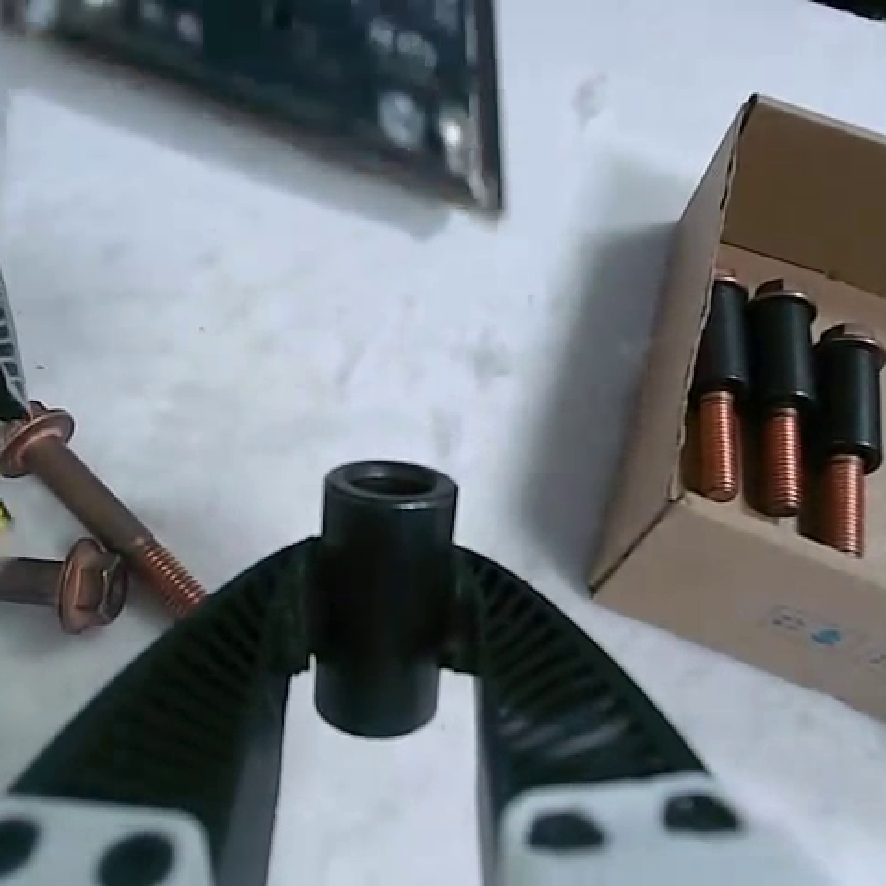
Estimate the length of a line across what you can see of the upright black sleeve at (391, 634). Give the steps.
True span ≈ 4.3 cm
Edge pixels: (391, 462), (391, 737)
Apparent span = 737 - 462 = 275 px
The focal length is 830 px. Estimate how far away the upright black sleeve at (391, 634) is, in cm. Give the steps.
Distance = focal length * true span / apparent span = 830 * 4.3 / 275 = 13.0 cm
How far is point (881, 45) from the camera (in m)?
0.359
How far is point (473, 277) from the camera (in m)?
0.256
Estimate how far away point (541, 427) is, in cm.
23.0
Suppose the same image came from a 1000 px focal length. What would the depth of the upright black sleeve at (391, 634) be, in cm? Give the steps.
Distance = focal length * true span / apparent span = 1000 * 4.3 / 275 = 15.6 cm
